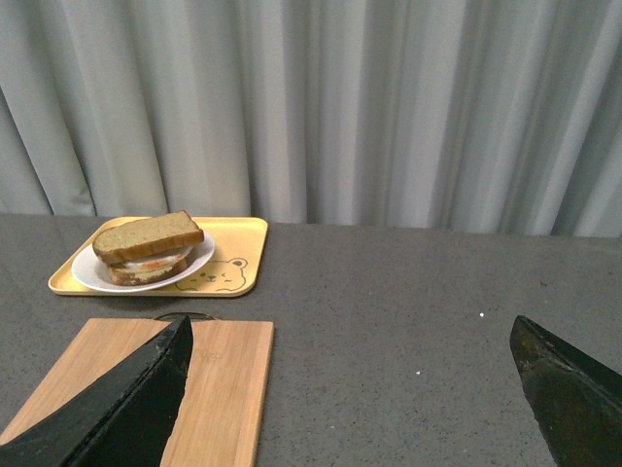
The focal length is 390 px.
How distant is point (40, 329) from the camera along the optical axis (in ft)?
1.644

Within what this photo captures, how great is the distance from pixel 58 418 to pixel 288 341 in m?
0.427

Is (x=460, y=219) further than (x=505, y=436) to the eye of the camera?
Yes

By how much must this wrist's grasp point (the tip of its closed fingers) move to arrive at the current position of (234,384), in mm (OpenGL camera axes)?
(-88, -130, -301)

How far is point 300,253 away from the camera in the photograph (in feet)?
2.190

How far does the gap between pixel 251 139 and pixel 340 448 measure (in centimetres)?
53.4

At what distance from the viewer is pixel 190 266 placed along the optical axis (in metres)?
0.560

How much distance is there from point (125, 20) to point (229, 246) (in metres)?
0.385

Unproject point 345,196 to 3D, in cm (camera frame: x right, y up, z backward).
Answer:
(6.5, 8.1, -73.9)

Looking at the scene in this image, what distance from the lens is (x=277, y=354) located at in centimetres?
46.1

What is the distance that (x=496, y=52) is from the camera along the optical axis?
1.993ft

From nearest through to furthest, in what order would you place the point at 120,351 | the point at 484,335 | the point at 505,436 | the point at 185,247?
the point at 505,436
the point at 120,351
the point at 484,335
the point at 185,247

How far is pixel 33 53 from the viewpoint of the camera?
0.615 meters

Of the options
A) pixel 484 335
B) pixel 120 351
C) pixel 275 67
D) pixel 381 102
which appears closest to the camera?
pixel 120 351

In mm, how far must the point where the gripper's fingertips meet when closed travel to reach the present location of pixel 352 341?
395

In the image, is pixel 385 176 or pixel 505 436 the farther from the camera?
pixel 385 176

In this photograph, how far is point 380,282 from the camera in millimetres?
588

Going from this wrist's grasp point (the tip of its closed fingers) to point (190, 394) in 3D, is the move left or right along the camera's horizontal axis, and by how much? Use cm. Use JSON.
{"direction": "left", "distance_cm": 13.1}

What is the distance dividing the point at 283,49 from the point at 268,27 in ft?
0.120

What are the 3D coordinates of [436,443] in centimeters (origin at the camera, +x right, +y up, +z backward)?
(11.9, -19.4, -36.4)

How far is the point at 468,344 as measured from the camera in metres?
0.474

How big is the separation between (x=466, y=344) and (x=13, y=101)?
0.793m

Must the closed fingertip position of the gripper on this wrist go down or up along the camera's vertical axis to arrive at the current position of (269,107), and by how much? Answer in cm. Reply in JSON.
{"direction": "up", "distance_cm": 24.5}

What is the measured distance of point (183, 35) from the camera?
0.579 metres

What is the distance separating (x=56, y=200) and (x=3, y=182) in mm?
102

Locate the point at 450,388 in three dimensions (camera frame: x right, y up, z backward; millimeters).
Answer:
(151, -163, -418)
